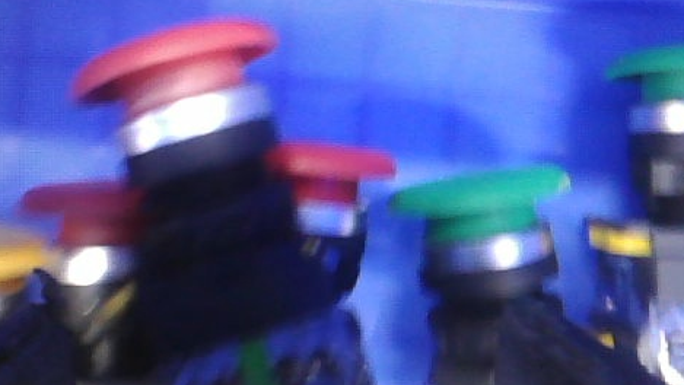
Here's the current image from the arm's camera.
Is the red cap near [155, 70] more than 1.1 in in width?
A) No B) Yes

A) No

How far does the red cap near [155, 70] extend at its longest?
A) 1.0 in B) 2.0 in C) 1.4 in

C) 1.4 in

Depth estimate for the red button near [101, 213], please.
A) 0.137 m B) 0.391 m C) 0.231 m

A) 0.137 m

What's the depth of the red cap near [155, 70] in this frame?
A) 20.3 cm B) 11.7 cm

B) 11.7 cm

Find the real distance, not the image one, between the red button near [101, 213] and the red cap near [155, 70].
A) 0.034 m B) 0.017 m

A) 0.034 m

